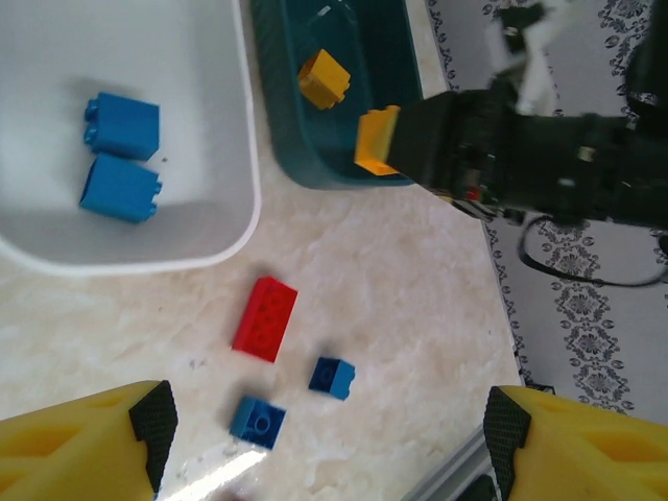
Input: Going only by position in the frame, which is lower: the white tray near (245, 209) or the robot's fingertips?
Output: The robot's fingertips
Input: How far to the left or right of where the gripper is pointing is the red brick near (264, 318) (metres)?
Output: 0.053 m to the left
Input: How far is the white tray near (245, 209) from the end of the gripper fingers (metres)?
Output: About 0.217 m
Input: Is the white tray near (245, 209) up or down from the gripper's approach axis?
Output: Down
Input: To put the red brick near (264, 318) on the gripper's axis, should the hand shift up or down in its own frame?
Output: Down
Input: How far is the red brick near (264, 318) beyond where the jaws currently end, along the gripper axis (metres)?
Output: About 0.205 m
